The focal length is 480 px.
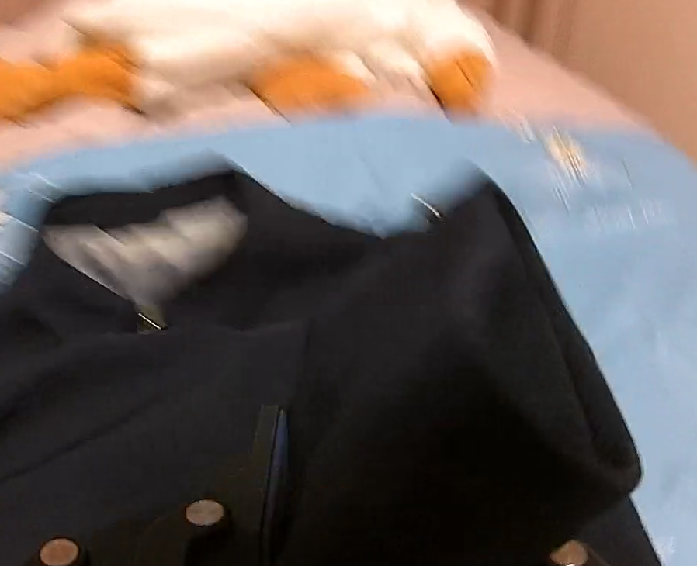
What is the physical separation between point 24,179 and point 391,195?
0.28 meters

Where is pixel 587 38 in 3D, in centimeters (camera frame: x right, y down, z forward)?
(71.8, -72.8, 114.7)

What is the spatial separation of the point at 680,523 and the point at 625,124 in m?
0.58

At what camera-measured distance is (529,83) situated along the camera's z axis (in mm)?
653

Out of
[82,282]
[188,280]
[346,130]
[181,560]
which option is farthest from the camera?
[346,130]

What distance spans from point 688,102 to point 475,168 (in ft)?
3.19

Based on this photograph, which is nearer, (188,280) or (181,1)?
(188,280)

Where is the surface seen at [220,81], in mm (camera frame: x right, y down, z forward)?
(-125, -205, 436)

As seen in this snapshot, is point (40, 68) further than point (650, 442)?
Yes

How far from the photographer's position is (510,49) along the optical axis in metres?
0.81

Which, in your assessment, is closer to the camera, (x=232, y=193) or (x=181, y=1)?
(x=232, y=193)

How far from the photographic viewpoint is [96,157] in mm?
319

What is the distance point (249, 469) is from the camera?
88mm

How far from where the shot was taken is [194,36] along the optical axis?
0.40 metres

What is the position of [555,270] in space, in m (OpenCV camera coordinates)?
(0.187, -0.012, 0.401)

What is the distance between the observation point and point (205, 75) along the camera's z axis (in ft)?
1.38

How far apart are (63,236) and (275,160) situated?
16.5 cm

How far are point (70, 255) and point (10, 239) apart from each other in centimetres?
5.5

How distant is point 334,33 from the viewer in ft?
1.49

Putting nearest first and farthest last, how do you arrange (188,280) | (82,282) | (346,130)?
(82,282) → (188,280) → (346,130)

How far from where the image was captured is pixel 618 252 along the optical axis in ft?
1.42

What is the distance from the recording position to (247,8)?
417 mm

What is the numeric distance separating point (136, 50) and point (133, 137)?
0.383ft
